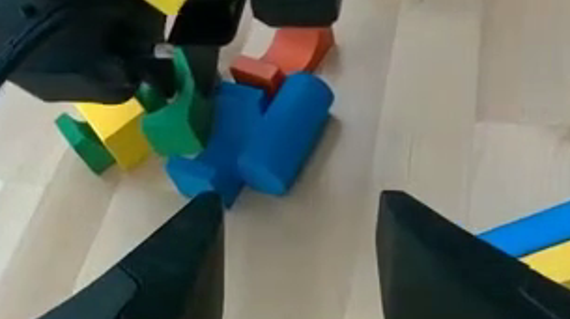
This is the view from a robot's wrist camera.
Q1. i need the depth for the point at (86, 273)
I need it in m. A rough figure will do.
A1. about 0.31 m

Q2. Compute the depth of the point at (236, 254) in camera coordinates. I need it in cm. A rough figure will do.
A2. about 30 cm

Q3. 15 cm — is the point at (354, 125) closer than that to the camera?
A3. no

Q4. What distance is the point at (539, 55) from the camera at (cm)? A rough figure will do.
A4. about 33 cm

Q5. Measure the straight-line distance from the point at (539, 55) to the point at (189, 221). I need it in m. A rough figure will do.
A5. about 0.29 m

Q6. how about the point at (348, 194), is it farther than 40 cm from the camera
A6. no

